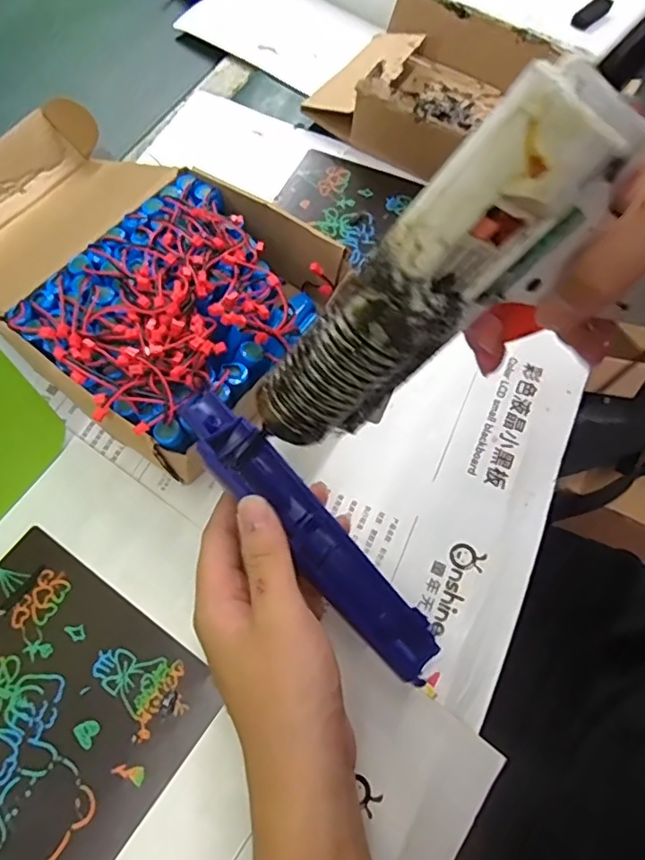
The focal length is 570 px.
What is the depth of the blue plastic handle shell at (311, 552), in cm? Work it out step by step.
Opposite edges: (189, 399), (426, 666)
Actual span ~ 17.3 cm
Apparent span = sqrt((426 - 189)**2 + (666 - 399)**2) = 357 px
Distance from the camera = focal length * actual span / apparent span = 570 * 17.3 / 357 = 27.6 cm
